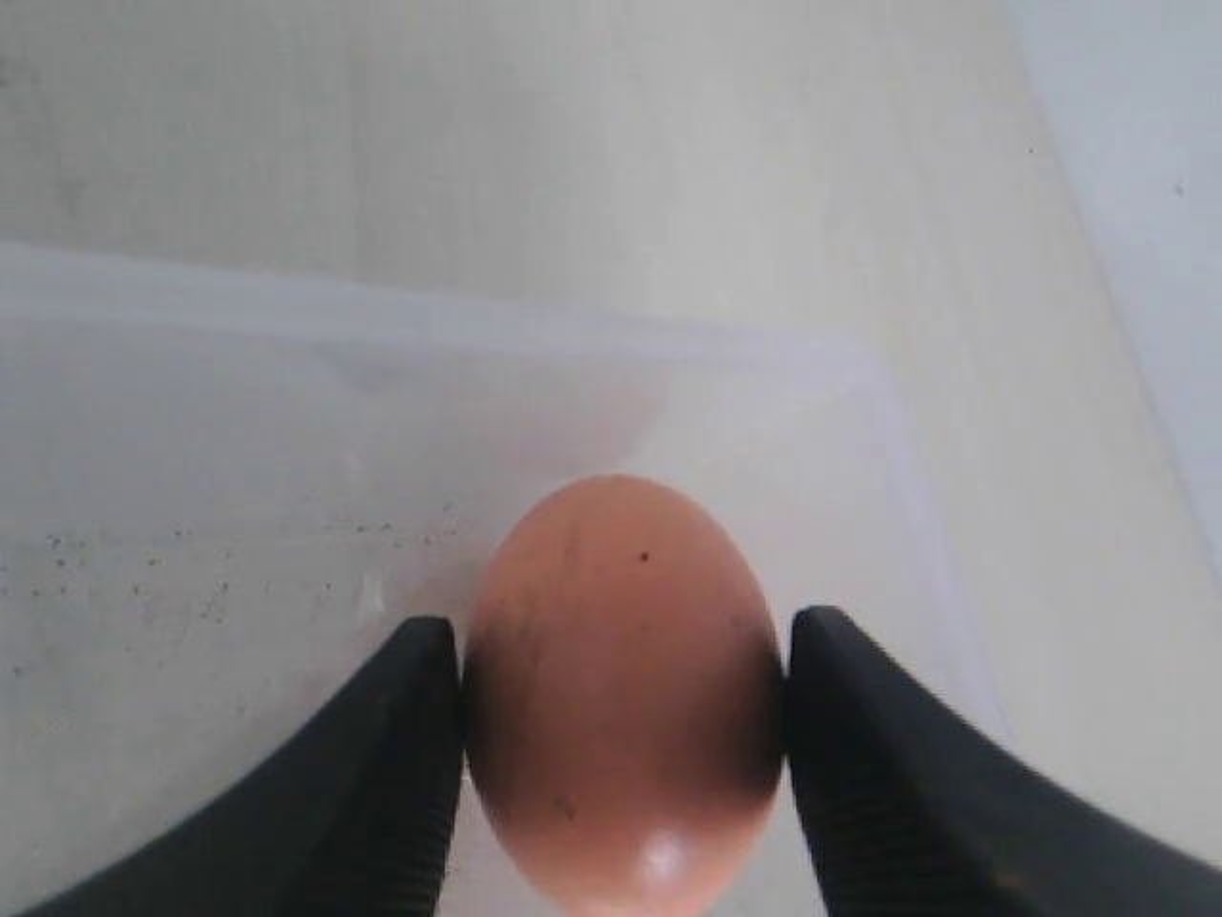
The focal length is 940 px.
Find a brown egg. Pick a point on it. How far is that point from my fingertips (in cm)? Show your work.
Where the fingertips would meet: at (619, 686), depth ~ 12.0 cm
Brown egg: at (621, 673), depth ~ 10.1 cm
Ahead = object depth - fingertip depth = 10.1 - 12.0 = -1.9 cm
Right of the fingertips ~ 0.0 cm
Down from the fingertips ~ -0.7 cm
Distance = sqrt(ahead**2 + right**2 + down**2) = sqrt((-1.9)**2 + 0.0**2 + (-0.7)**2) = 2.0 cm
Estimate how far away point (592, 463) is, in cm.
17.3
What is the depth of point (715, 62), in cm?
24.9
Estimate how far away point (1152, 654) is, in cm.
26.9
